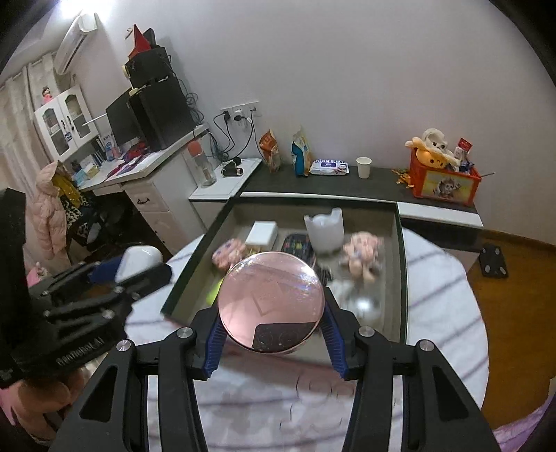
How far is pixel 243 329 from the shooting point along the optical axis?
8.8 cm

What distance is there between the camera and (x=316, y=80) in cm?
78.0

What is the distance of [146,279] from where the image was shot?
5.07 inches

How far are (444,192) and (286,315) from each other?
38.84 inches

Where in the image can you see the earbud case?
(139, 259)

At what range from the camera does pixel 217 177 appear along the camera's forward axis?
3.806 ft

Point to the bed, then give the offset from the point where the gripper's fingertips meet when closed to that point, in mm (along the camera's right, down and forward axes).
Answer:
[441, 306], offset (217, 51, 76)

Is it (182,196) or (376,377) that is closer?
(376,377)

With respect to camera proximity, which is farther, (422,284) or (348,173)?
(348,173)

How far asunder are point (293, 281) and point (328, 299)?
2.2cm

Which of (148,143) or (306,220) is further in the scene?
(148,143)

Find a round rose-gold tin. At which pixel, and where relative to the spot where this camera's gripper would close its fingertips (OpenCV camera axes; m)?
(271,301), offset (-0.002, -0.008, -0.035)

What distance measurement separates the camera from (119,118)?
3.515 feet

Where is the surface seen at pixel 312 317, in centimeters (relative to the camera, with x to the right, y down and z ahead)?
(1.7, 3.5, 8.9)

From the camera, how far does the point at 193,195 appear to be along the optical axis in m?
1.114

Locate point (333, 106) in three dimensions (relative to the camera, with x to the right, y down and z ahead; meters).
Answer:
(0.281, -0.632, 0.855)

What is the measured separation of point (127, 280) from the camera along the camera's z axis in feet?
0.388

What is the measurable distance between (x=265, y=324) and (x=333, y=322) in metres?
0.030

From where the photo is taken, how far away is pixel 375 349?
65mm

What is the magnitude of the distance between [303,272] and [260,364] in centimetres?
18.3
